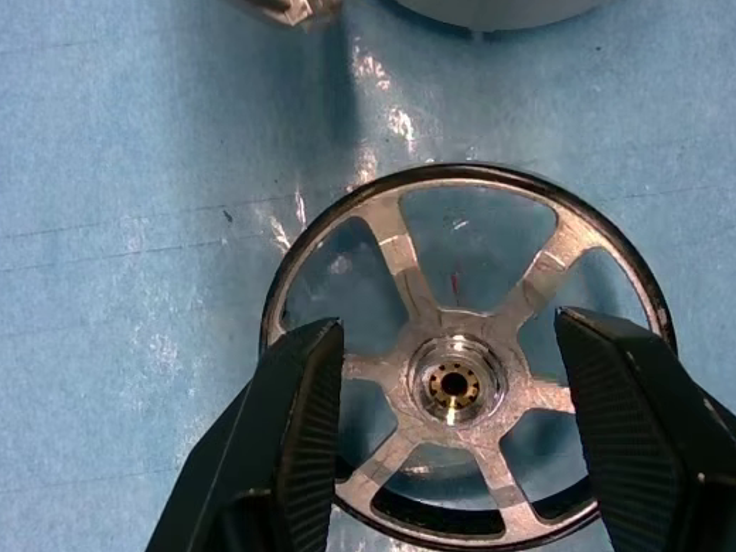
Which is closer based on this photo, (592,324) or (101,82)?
(592,324)

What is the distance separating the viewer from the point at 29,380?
5.91 inches

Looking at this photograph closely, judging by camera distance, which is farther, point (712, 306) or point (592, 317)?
point (712, 306)

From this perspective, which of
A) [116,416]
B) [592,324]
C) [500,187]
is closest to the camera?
[592,324]

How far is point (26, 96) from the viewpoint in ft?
0.466

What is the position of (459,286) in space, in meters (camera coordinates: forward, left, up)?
(0.134, -0.022, -0.003)

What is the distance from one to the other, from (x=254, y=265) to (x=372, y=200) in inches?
1.58

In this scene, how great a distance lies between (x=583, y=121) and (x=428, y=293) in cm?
5.8

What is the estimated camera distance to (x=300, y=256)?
0.124 meters

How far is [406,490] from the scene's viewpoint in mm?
134

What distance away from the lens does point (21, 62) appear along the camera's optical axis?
14.1 cm

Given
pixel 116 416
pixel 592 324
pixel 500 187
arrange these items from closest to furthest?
pixel 592 324 < pixel 500 187 < pixel 116 416

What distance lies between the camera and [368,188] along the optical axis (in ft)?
0.380

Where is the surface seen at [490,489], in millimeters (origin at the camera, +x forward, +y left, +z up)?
(114, -25, -44)

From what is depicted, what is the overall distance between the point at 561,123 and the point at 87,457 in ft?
0.485

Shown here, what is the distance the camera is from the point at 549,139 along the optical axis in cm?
13.0

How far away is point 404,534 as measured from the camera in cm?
12.1

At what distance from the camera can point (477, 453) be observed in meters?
0.115

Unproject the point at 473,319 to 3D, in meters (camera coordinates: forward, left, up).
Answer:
(0.113, -0.021, -0.009)

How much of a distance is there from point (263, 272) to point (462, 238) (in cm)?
4.9

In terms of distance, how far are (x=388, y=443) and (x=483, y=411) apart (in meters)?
0.021

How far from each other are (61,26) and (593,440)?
15.3cm
